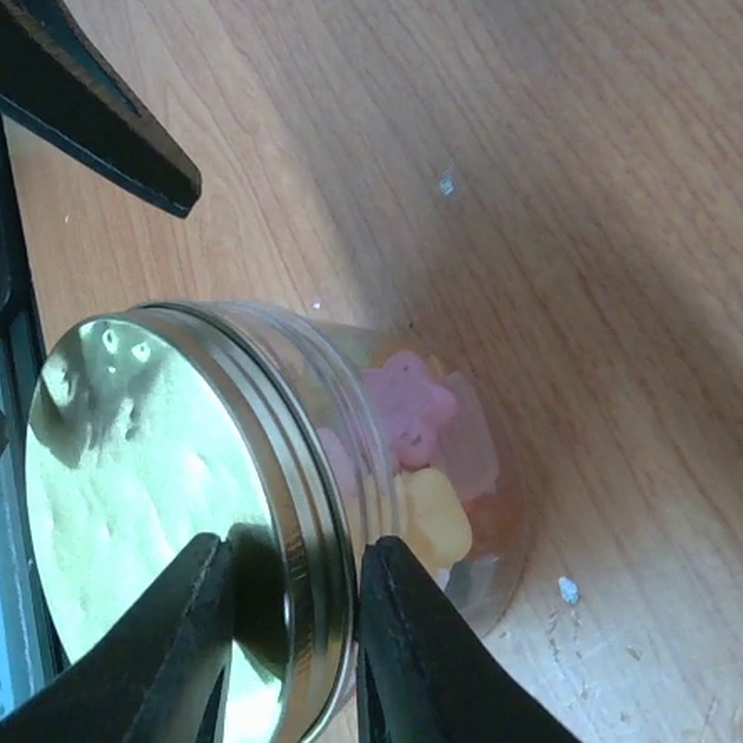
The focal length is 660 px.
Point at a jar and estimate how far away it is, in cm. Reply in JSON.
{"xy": [303, 440], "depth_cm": 9.3}
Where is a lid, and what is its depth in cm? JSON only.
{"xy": [166, 437], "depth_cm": 10.0}
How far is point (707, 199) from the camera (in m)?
0.120
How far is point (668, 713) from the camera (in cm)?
11.8
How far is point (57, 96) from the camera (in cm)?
8.7
